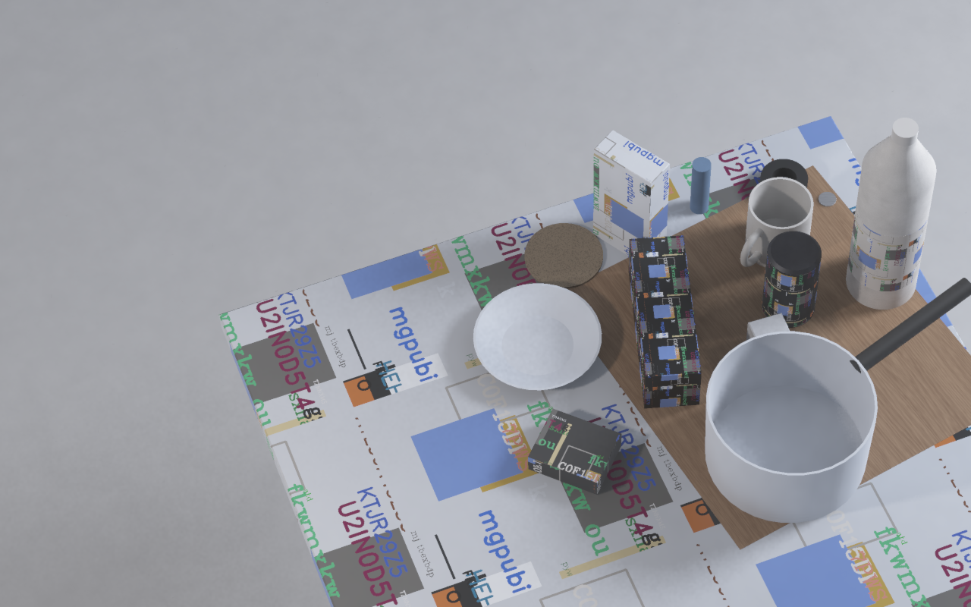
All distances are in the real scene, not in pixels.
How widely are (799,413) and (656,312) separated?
212 mm

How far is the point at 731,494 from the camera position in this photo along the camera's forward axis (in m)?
3.186

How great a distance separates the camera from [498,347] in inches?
131.13

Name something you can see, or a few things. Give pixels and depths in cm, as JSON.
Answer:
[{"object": "can", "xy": [791, 277], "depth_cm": 324.9}, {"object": "box", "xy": [628, 192], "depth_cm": 330.2}]

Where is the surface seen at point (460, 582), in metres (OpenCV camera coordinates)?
(-0.030, 0.327, 3.154)

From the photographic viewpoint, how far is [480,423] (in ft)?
10.751

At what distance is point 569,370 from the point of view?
330.4 centimetres

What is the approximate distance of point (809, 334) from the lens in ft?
10.492

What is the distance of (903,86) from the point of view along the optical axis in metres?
4.468

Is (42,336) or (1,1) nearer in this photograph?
(42,336)

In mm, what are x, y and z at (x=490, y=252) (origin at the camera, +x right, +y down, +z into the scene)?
(6, -65, 3422)

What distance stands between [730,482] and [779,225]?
0.414 meters

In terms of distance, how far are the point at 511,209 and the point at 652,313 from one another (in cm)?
110.0

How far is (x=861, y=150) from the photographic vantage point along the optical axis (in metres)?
4.395

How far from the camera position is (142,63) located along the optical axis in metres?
4.545

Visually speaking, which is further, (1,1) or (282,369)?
(1,1)

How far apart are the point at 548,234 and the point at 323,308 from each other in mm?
304

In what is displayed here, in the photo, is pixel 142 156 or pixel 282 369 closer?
pixel 282 369
